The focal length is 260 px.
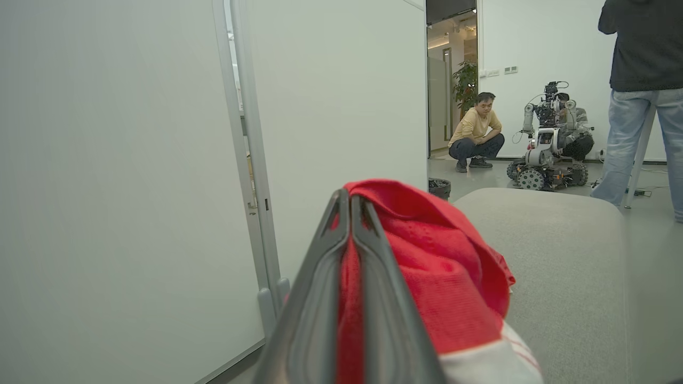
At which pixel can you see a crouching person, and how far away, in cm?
[474,134], 320.7 cm

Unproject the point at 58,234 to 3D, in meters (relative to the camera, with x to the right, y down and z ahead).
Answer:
(-0.524, 0.096, 0.456)

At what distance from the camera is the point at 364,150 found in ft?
3.46

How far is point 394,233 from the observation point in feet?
0.31

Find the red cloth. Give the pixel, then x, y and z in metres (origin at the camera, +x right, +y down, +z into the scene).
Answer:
[427,266], at (0.027, 0.026, 0.081)

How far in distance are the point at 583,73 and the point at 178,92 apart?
417.9 cm

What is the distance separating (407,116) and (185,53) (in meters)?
0.95

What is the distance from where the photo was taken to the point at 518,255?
0.57 metres

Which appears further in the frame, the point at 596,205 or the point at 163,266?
the point at 596,205

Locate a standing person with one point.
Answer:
[640, 96]

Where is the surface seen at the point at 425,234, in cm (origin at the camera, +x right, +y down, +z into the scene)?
(2.9, 1.8, 9.0)

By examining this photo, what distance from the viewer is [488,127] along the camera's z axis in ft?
10.62

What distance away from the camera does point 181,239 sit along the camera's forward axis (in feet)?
2.00

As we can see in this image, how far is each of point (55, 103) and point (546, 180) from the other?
10.686ft

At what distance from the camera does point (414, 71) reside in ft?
4.18

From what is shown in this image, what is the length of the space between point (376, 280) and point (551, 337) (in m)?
0.46

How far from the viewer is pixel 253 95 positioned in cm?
71.3

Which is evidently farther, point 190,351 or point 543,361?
point 190,351

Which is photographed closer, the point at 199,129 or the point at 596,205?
the point at 199,129

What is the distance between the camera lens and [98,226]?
0.50 m
